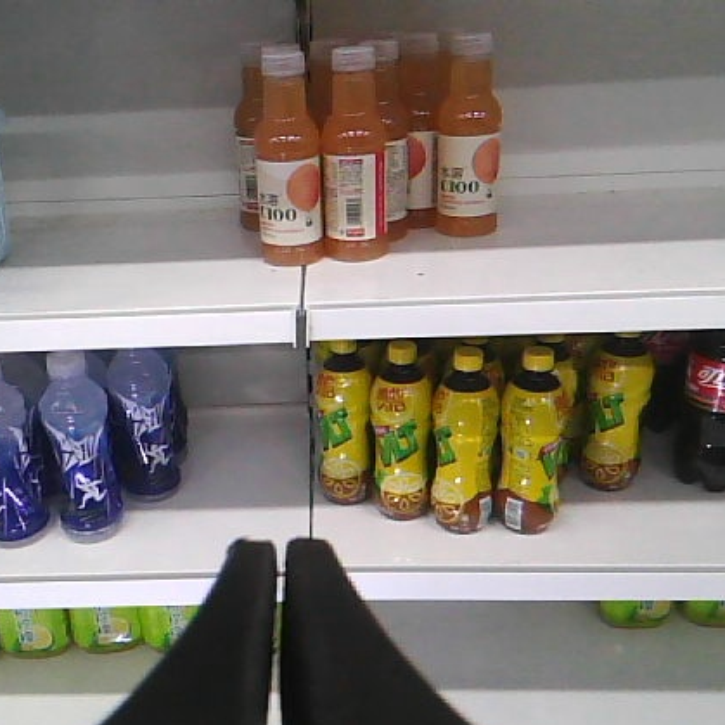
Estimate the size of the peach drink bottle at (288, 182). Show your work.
Real size ≈ 19.9 cm
Edges: (283, 47), (292, 265)
Size in pixels = √((292 - 283)² + (265 - 47)²) = 218 px
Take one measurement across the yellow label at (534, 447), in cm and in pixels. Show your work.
Real size ≈ 5.6 cm
Edges: (502, 446), (559, 448)
Size in pixels = √((559 - 502)² + (448 - 446)²) = 57 px
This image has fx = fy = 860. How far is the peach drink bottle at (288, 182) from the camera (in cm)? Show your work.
Depth = focal length × real size / size in pixels = 860 × 19.9 / 218 = 78.5 cm
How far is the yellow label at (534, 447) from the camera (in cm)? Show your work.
Depth = focal length × real size / size in pixels = 860 × 5.6 / 57 = 84.5 cm
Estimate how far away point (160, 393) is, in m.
0.985
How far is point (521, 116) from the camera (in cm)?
100.4
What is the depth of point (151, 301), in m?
0.786
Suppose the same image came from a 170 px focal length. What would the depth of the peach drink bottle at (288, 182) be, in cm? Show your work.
Depth = focal length × real size / size in pixels = 170 × 19.9 / 218 = 15.5 cm
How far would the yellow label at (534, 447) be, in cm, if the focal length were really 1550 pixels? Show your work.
Depth = focal length × real size / size in pixels = 1550 × 5.6 / 57 = 152.3 cm
